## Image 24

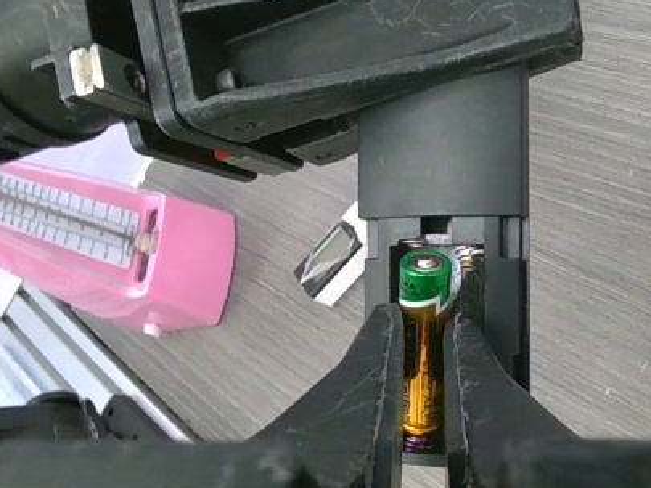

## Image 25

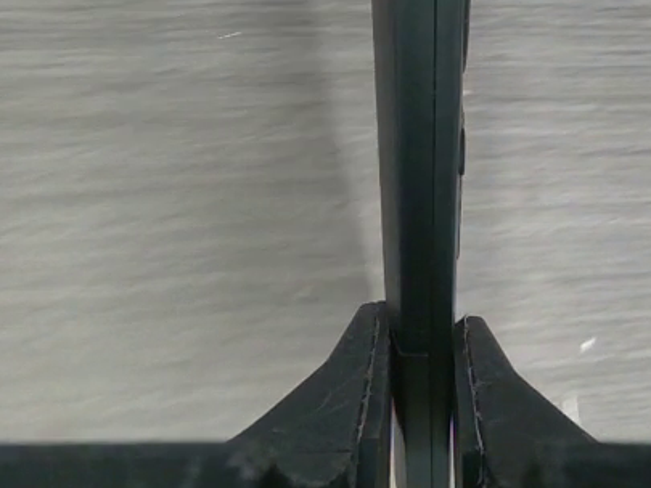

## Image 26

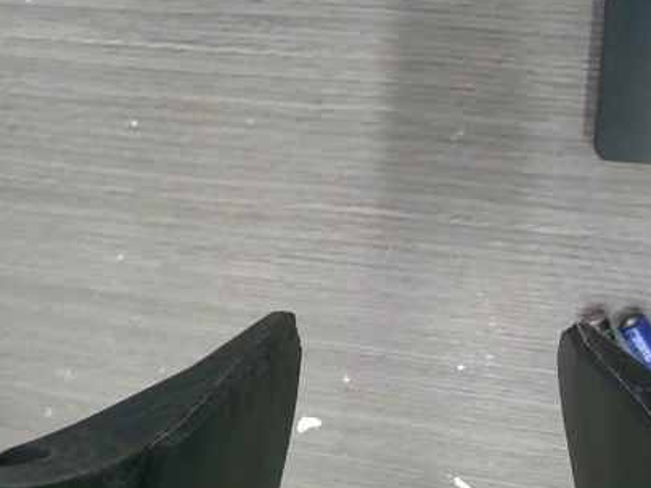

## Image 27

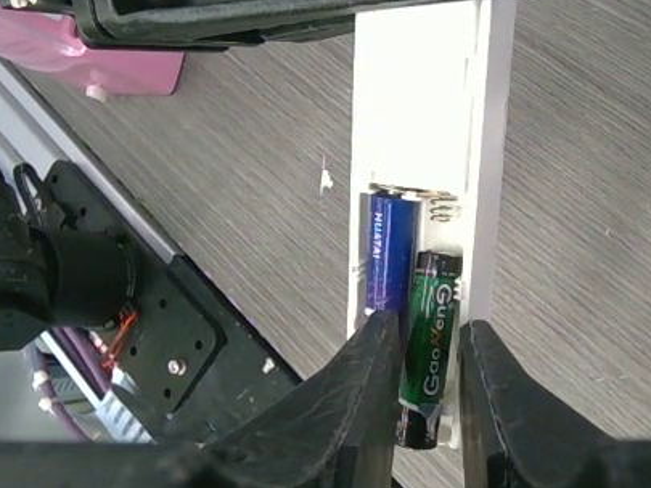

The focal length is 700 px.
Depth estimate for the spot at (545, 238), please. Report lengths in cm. 33.5 centimetres
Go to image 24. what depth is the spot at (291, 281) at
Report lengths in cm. 52.0 centimetres
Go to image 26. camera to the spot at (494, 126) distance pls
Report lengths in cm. 22.5 centimetres
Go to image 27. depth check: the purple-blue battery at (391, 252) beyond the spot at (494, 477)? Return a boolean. true
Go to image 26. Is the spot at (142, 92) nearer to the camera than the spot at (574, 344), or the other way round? the spot at (574, 344)
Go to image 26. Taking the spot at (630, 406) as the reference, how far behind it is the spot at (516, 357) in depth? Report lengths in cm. 15.8 centimetres
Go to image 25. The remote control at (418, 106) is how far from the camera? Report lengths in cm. 9.1 centimetres
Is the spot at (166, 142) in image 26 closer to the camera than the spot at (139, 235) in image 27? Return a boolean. true
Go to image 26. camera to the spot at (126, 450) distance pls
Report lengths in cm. 8.0 centimetres
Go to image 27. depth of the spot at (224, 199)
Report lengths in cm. 45.7 centimetres
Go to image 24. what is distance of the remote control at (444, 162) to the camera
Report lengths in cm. 14.7 centimetres
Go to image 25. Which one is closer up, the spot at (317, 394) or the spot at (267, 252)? the spot at (317, 394)
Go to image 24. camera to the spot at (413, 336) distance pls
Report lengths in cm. 14.0 centimetres
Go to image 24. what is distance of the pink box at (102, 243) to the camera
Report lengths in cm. 50.7 centimetres
